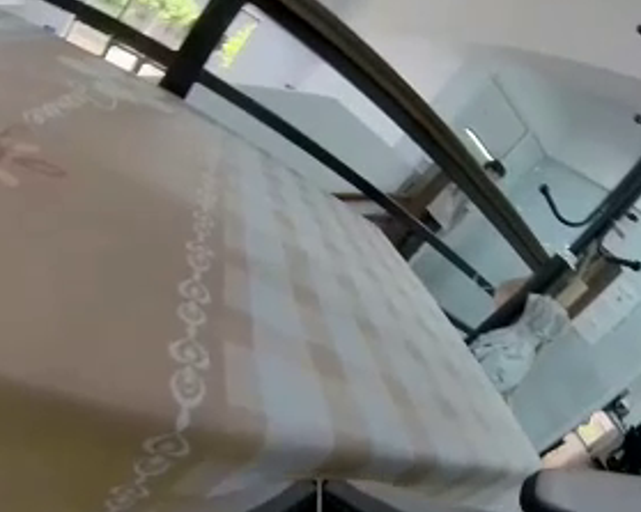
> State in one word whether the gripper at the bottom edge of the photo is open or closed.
Closed
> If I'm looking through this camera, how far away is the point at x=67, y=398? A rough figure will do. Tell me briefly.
It's 10 centimeters away.
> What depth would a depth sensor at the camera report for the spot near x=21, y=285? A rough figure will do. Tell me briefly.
I'd estimate 12 centimeters.
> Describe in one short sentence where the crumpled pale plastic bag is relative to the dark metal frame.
The crumpled pale bag is next to the dark metal frame.
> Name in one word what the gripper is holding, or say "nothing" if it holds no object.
Nothing
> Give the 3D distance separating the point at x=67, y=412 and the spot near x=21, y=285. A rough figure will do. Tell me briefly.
About 6 centimeters.
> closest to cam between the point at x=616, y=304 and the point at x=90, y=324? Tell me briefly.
Looks like the point at x=90, y=324.
